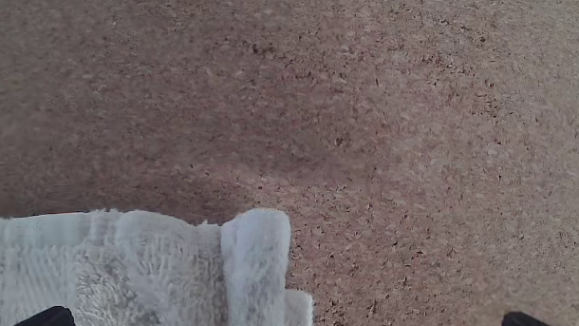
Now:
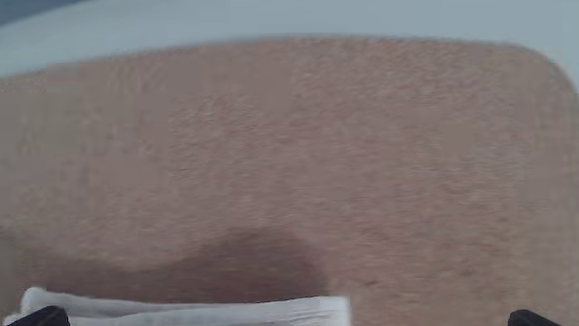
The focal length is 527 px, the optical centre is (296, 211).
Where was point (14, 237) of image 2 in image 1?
out of view
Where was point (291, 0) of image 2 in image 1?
out of view
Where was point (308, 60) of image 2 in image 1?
out of view
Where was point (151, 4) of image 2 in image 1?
out of view
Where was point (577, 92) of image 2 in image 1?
out of view
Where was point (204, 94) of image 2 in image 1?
out of view
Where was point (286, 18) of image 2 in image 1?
out of view
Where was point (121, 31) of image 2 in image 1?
out of view
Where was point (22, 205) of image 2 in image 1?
out of view
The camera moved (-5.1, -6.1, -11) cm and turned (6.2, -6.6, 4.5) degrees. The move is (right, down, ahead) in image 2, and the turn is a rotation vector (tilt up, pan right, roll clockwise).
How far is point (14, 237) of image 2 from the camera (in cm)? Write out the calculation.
Match in image 1: out of view, so can't triangulate
Depth ≈ 29.1 cm
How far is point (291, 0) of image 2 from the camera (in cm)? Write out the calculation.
Match in image 1: out of view, so can't triangulate
Depth ≈ 29.8 cm
